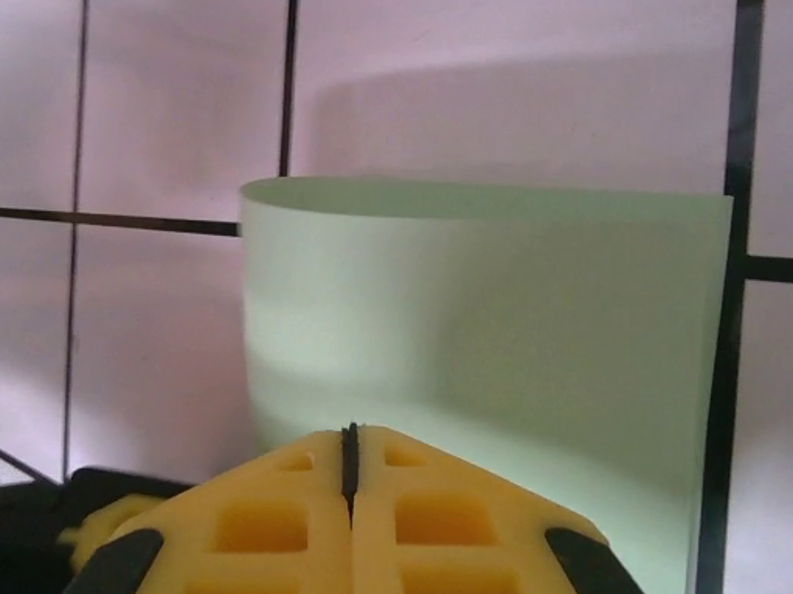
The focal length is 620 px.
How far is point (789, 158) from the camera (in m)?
0.095
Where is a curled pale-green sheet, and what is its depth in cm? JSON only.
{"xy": [526, 329], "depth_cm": 10.8}
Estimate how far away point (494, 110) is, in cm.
12.4
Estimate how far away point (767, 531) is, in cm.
9.6
